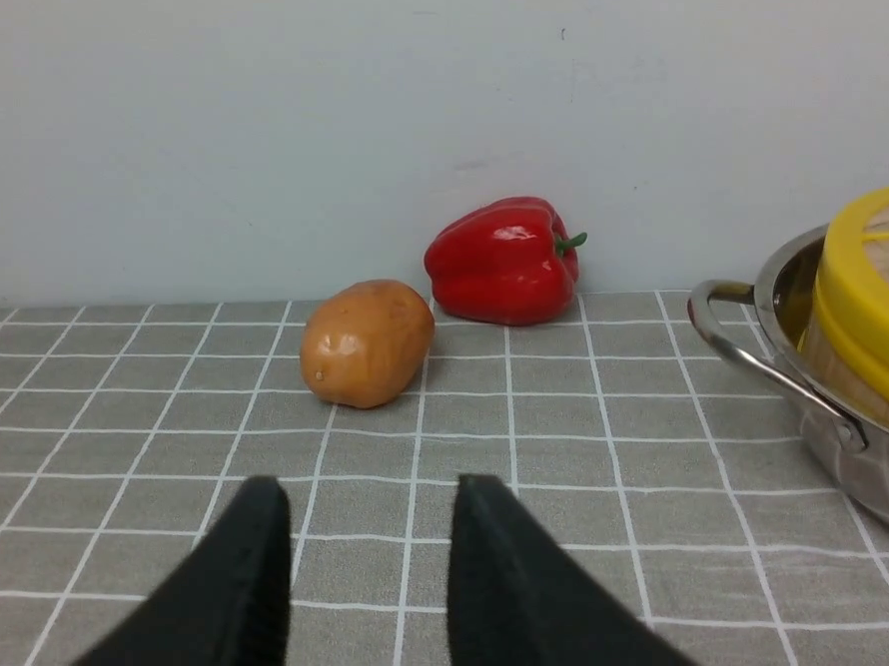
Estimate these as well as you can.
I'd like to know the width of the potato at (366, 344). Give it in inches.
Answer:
I'd put it at 3 in.
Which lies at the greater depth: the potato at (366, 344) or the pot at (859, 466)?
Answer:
That's the potato.
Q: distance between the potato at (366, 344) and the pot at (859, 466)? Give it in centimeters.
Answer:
My estimate is 23 cm.
